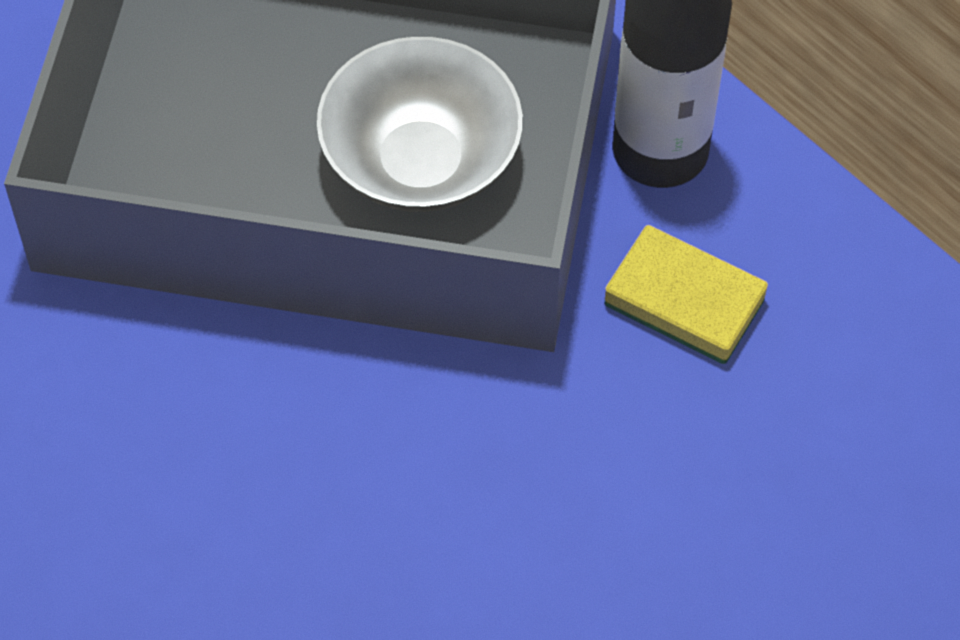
the bowl at (419, 123) depth estimate: 1.87 m
depth of the sponge at (685, 294): 1.77 m
est. distance the surface at (931, 484) to the sponge at (685, 294): 0.23 m
distant one of the surface at (928, 142), the surface at (840, 166): the surface at (928, 142)
